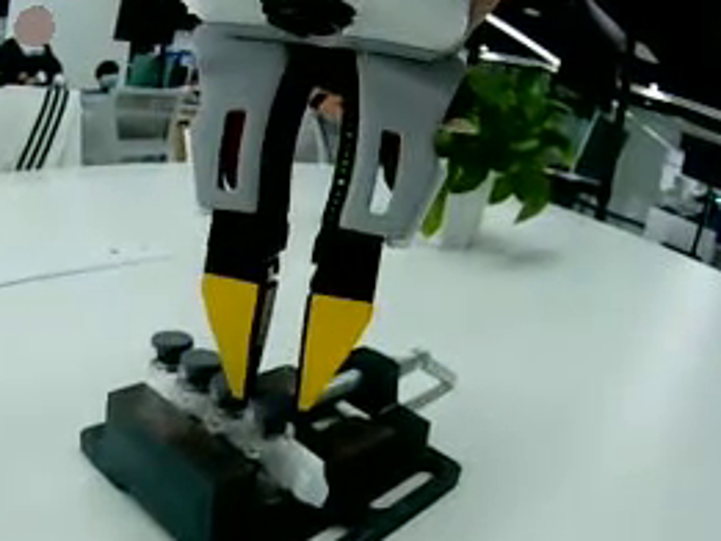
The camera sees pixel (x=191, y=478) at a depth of 19.7 cm.
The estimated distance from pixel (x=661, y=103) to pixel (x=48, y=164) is 602.1 cm.
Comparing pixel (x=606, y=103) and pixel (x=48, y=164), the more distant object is pixel (x=606, y=103).
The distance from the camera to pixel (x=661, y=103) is 543.5 cm.
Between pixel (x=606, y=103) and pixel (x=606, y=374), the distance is 185.8 cm.
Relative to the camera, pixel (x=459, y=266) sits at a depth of 77.0 cm.
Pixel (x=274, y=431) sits 21.6 cm from the camera.
